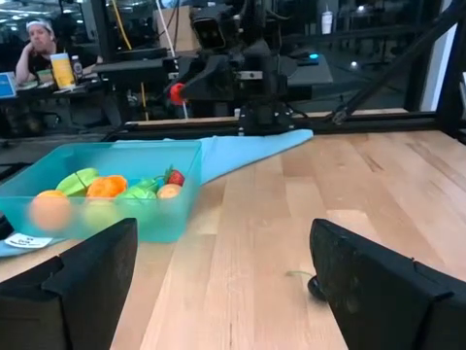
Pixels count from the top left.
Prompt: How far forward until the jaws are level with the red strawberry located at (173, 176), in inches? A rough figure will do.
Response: 14 inches

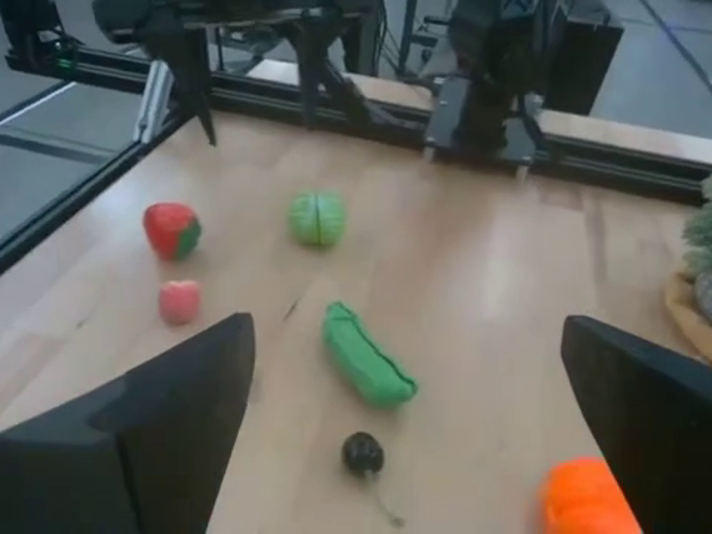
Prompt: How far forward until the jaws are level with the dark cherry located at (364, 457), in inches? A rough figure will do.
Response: 5 inches

